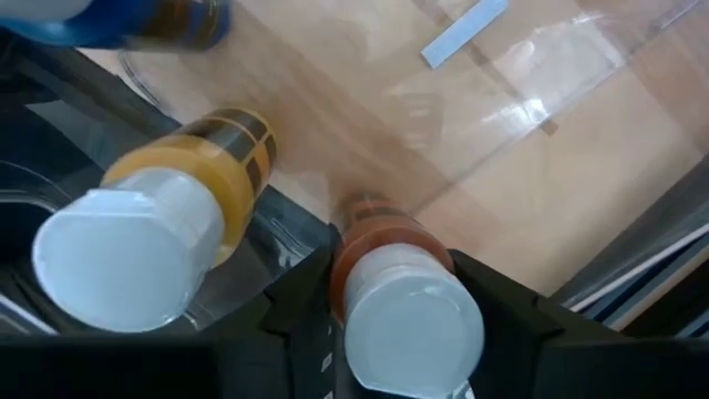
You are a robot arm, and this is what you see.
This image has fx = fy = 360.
1. In this picture, how far from the camera is the point at (526, 196)? Report lengths in millimetres. No need to be exact.
around 180 mm
2. How far is the point at (620, 161) away from the point at (526, 196)? Report lengths in millimetres. No need to be exact.
around 49 mm
3. For this image, is the camera closer to the point at (142, 115) or not, when compared with the point at (620, 161)? Answer yes or no.
yes
4. Estimate how far from the lens the point at (475, 236) is. Report lengths in millimetres. No need to be exact.
around 187 mm
5. Quick check: how far is the point at (486, 368) from the point at (142, 115)? Report lengths in millimetres. No need to be exact.
around 155 mm
